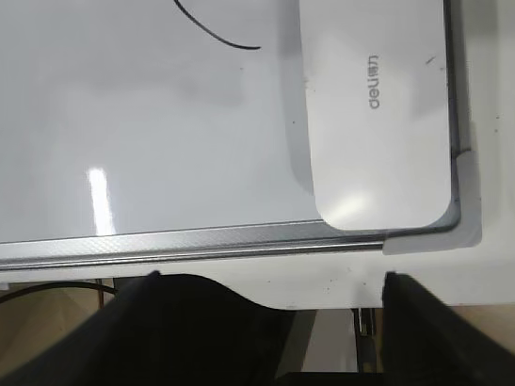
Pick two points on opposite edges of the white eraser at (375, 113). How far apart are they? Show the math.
True span ≈ 6.1 cm
Edges: (307, 116), (449, 110)
Span in the image = sqrt((449 - 307)^2 + (116 - 110)^2) = 142 px
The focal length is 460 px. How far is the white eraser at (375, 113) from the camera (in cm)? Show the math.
Distance = focal length * true span / span in the image = 460 * 6.1 / 142 = 19.8 cm
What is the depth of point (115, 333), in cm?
9.1
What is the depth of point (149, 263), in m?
0.270
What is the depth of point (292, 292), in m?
0.266
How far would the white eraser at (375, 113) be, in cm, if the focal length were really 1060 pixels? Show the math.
Distance = focal length * true span / span in the image = 1060 * 6.1 / 142 = 45.5 cm
